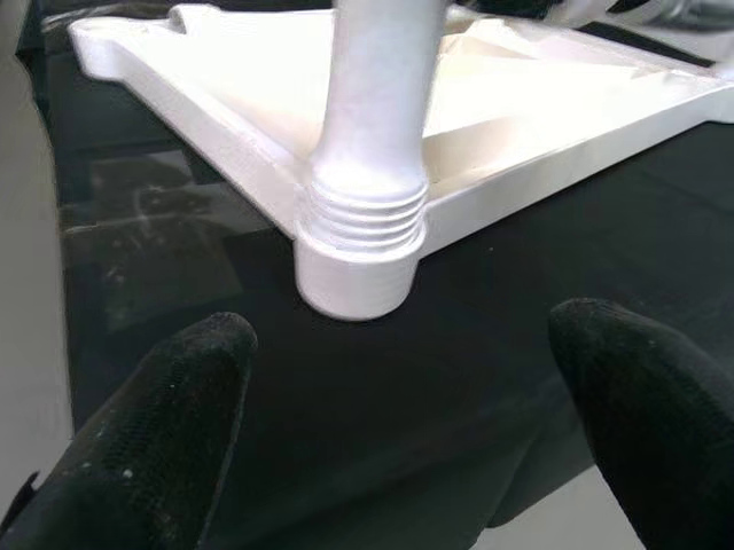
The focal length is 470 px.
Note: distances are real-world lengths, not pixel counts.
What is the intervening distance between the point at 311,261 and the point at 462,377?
71 mm

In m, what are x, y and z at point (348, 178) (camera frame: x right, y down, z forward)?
(-0.008, -0.033, 0.156)

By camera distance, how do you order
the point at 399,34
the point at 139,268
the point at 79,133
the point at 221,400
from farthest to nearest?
1. the point at 79,133
2. the point at 139,268
3. the point at 399,34
4. the point at 221,400

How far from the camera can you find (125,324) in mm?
173

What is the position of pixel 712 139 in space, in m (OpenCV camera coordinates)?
(0.290, -0.117, 0.396)

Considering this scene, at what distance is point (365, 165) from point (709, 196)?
0.279 m

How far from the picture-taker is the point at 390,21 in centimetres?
12.7

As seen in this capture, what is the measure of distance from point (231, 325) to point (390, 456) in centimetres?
7.9

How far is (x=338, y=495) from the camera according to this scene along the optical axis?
13.5 cm

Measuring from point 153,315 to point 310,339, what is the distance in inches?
2.42

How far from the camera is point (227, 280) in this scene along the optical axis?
0.640ft

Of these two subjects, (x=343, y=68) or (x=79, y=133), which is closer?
(x=343, y=68)

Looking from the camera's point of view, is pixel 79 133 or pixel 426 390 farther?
pixel 79 133

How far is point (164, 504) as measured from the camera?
0.062 meters

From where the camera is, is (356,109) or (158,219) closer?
(356,109)

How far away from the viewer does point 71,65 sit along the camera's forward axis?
14.23 inches

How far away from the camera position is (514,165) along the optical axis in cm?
24.7

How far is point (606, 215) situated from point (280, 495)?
0.787 feet

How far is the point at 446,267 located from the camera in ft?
0.711

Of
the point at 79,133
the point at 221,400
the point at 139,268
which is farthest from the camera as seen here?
the point at 79,133

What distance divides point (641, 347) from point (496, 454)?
100mm

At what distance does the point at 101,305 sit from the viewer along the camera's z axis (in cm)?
18.0

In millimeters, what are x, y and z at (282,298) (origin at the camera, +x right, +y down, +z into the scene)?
(-37, 9, 189)
